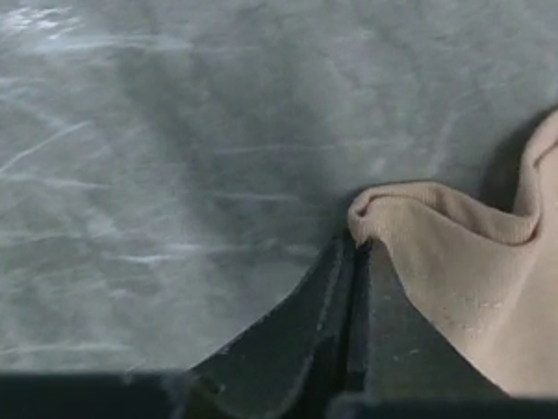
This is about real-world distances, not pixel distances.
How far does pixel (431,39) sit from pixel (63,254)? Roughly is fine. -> ~0.08 m
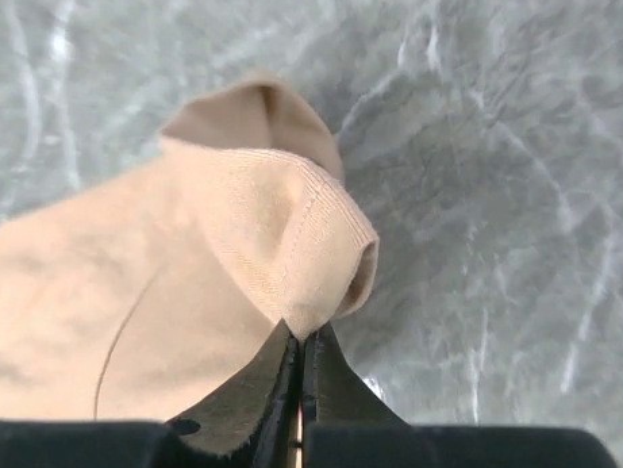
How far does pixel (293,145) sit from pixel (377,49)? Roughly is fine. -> ~0.07 m
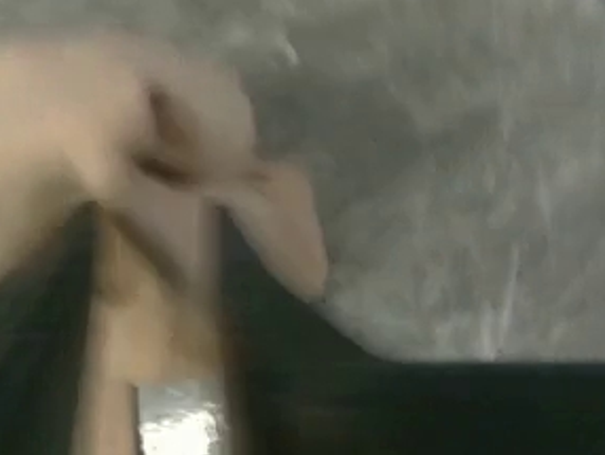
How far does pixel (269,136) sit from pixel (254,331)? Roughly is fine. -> ~0.21 m
